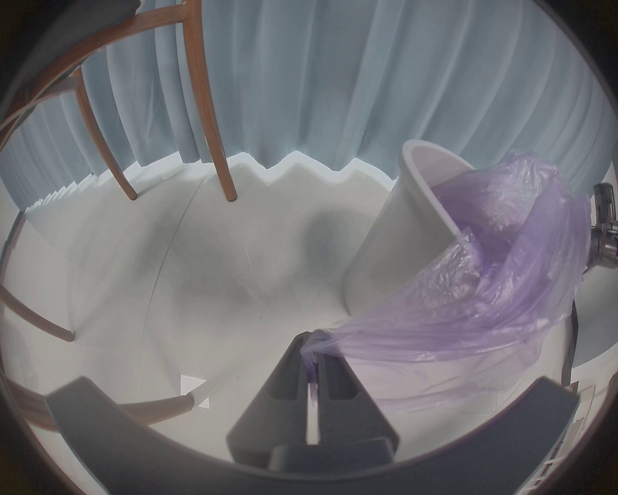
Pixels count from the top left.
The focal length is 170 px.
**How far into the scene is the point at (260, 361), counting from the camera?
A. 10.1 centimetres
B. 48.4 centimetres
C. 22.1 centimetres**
C. 22.1 centimetres

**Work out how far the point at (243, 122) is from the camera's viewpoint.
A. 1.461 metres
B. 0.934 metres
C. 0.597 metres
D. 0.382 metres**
D. 0.382 metres

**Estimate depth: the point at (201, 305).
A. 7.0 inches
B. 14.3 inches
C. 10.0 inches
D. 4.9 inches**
C. 10.0 inches

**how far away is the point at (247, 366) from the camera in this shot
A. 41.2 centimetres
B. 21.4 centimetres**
B. 21.4 centimetres

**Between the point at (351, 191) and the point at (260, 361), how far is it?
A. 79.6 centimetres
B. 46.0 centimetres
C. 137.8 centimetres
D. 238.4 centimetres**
B. 46.0 centimetres

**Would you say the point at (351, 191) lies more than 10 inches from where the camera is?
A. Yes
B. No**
A. Yes

